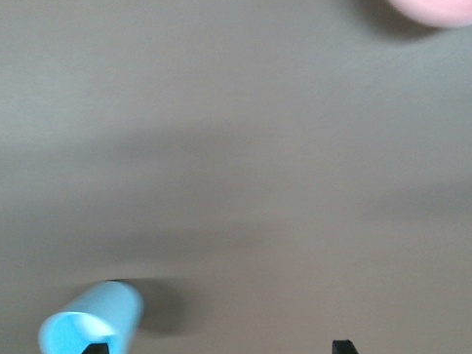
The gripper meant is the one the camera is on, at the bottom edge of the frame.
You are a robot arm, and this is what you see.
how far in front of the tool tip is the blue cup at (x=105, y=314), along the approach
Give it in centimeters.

Still 19.4 cm.

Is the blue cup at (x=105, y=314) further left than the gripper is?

Yes

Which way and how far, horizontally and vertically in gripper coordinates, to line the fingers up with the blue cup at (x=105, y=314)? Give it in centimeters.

Move the gripper 12.5 cm to the left and 6.6 cm down.

